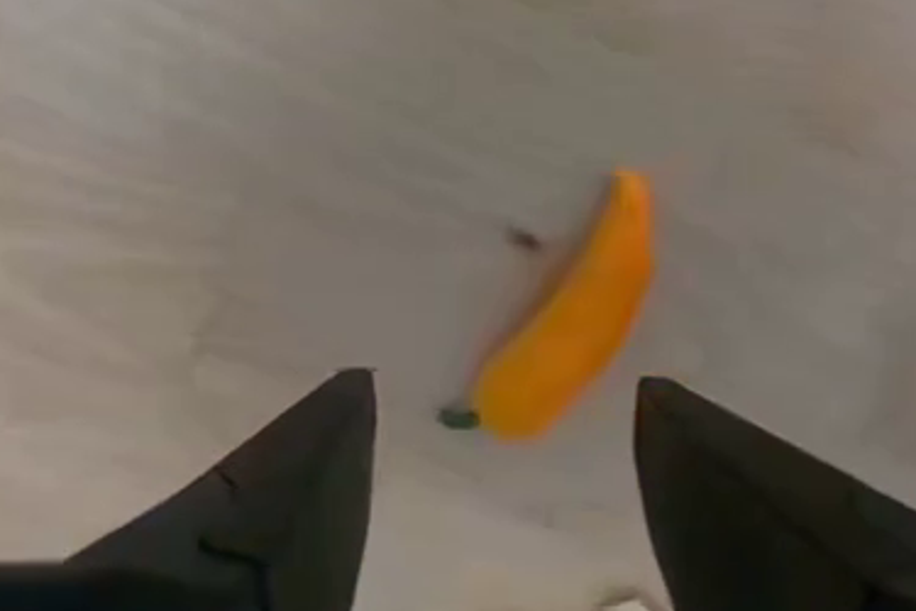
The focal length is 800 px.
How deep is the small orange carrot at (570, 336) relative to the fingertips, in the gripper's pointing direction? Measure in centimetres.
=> Approximately 2.2 centimeters.
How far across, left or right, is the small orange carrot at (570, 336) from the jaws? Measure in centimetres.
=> Roughly 1.1 centimeters to the right.
